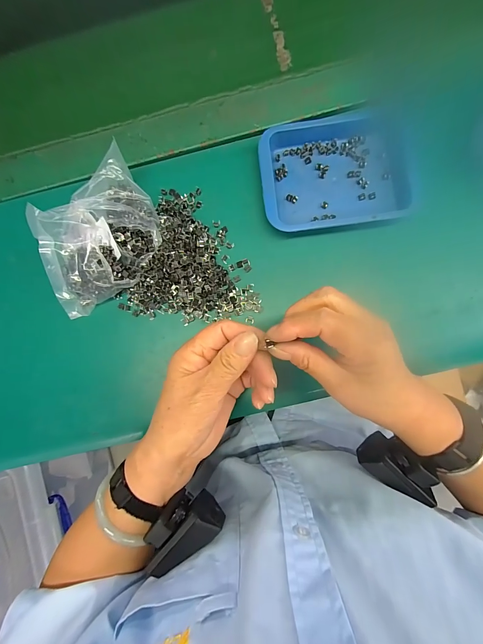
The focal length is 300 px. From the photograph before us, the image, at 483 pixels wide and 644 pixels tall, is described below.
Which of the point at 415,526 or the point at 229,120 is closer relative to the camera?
the point at 415,526

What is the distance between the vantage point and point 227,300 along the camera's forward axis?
31.9 cm

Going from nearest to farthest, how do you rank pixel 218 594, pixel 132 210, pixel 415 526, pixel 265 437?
pixel 218 594 < pixel 415 526 < pixel 132 210 < pixel 265 437

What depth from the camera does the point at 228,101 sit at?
13.49 inches

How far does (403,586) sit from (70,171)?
48.8 centimetres

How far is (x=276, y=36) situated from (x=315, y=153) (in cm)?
16.0

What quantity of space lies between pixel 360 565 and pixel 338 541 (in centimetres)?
2.2

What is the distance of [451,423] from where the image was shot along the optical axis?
230 mm

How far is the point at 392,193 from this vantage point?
323mm

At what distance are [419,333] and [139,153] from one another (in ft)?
1.216

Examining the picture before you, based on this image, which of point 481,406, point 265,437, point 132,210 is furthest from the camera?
point 481,406

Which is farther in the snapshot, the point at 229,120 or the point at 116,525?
the point at 229,120

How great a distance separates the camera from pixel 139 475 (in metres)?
0.228

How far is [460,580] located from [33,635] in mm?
294

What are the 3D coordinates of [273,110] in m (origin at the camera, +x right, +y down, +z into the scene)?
(0.036, -0.241, 0.339)

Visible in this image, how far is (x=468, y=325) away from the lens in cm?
30.6

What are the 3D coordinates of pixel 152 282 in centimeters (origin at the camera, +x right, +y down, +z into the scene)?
(-9.7, -4.3, 32.2)

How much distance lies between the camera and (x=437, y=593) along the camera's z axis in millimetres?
182

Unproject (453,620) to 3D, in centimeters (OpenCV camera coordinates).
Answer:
(12.0, 16.9, 16.8)

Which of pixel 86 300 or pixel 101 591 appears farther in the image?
pixel 86 300

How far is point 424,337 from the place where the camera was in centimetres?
31.4

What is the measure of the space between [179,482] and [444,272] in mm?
332

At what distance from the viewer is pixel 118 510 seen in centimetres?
23.9
